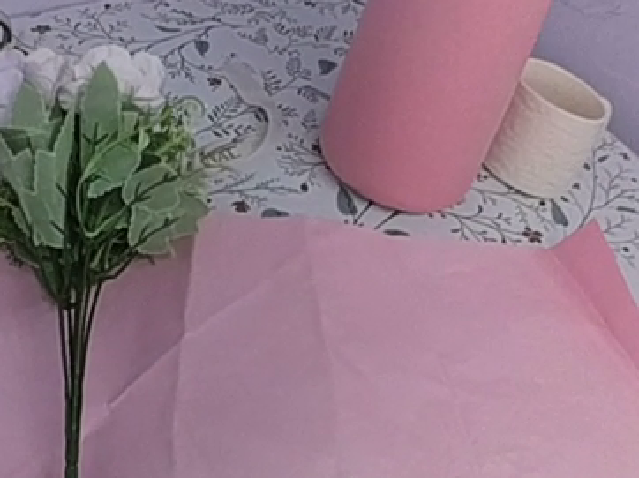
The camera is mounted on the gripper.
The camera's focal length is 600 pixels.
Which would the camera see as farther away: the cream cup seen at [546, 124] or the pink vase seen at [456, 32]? cream cup
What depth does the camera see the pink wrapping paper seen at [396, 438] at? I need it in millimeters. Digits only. 303
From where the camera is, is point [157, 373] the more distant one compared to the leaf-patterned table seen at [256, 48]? No.
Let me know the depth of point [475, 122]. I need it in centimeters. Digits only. 37.7
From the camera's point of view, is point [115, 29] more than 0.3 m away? Yes.
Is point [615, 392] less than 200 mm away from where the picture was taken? No.
